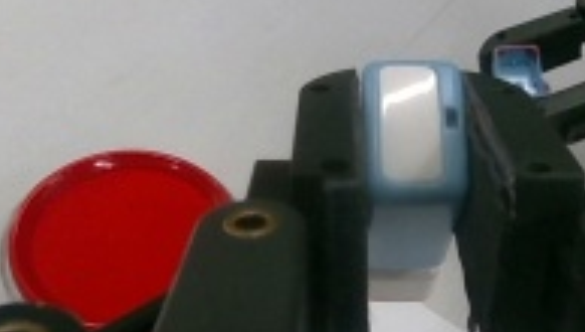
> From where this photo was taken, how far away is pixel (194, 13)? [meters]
I'd say 0.341 m.
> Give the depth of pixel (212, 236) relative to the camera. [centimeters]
About 7.8 cm.
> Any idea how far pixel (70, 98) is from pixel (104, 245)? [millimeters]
approx 90 mm
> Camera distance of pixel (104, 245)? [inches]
Around 8.8 in.
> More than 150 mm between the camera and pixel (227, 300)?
no
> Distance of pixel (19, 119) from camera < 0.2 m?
no
